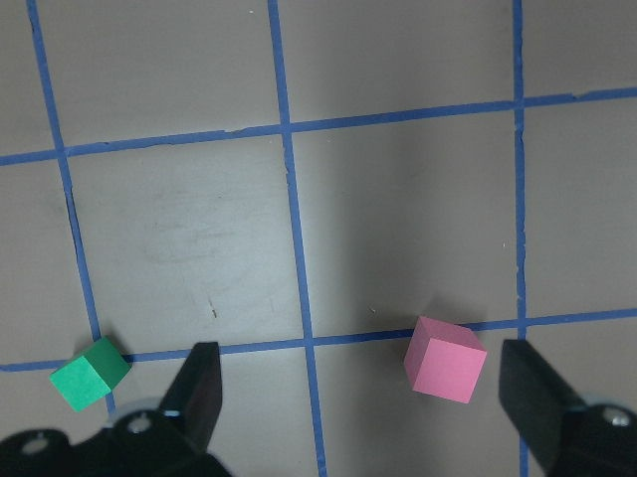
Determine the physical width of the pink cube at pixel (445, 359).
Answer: 8 centimetres or so.
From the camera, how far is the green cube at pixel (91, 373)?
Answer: 47 centimetres, roughly.
